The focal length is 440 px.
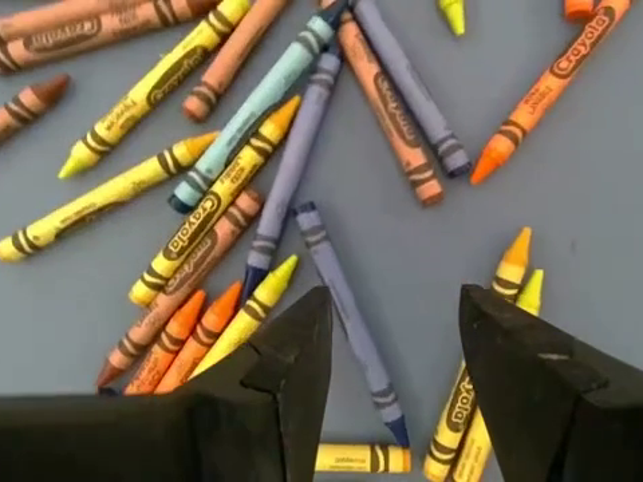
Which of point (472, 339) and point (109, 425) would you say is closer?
point (109, 425)

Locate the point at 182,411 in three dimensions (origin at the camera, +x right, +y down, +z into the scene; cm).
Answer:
(-1.1, 1.4, 3.7)

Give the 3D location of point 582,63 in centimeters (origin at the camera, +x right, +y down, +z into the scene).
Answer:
(8.8, -6.0, 13.9)

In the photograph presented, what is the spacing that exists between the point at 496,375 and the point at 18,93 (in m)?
0.186

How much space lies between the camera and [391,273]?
15.3 centimetres

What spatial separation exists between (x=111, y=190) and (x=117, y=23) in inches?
2.31

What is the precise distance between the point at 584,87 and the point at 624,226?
50mm

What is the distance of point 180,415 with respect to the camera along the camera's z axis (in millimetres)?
36

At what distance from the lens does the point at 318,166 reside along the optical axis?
15.5cm

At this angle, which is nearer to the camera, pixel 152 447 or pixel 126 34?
pixel 152 447

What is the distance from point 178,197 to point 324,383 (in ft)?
0.297

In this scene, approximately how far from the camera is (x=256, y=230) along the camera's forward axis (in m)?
0.158

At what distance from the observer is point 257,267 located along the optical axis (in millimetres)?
153

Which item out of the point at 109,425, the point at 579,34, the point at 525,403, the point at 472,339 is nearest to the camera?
the point at 109,425

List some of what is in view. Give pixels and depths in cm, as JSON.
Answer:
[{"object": "crayons", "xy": [292, 154], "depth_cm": 15.1}]

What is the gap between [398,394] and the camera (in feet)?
0.504

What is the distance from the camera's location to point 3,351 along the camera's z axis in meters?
0.170

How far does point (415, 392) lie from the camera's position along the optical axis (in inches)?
6.01
